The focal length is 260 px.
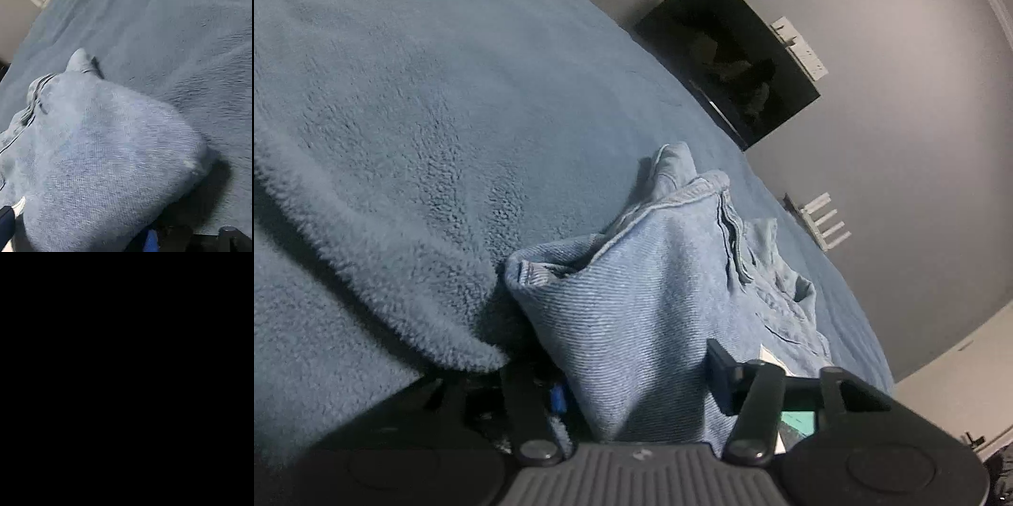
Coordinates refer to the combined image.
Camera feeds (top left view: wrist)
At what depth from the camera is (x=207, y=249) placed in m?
0.076

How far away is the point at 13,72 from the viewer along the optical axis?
0.636 meters

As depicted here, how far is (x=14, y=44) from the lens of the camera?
151.9cm

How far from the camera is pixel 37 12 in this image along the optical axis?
1.498m

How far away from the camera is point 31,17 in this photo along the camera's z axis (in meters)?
1.499

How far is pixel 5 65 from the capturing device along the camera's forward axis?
4.797 feet
